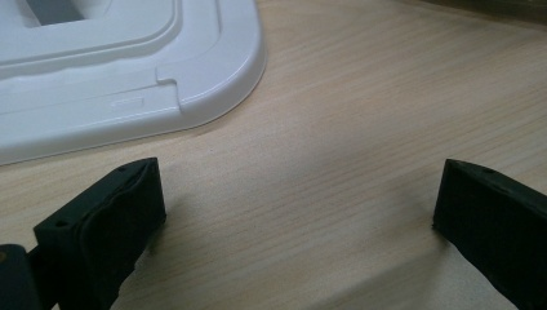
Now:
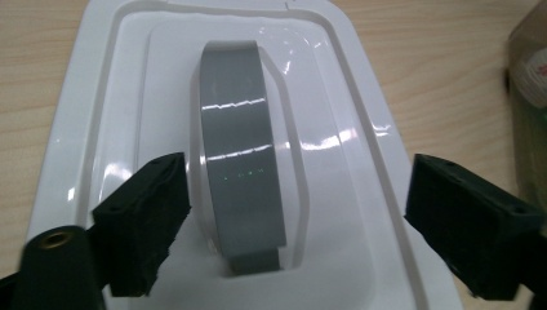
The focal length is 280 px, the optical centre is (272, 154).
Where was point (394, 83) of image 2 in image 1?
out of view
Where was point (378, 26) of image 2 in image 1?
out of view
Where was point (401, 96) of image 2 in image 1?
out of view
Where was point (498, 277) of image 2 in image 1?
on the gripper
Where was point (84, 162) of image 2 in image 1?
out of view
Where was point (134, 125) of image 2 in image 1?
out of view
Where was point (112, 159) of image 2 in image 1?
out of view
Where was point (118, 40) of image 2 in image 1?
out of view
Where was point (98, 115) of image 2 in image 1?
out of view
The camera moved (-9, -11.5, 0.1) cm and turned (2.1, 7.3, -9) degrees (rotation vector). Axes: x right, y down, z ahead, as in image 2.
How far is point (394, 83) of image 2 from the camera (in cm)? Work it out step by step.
Same point in image 1: out of view, so can't triangulate
Depth ≈ 19.5 cm
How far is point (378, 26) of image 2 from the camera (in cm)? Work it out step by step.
Same point in image 1: out of view, so can't triangulate
Depth ≈ 22.3 cm
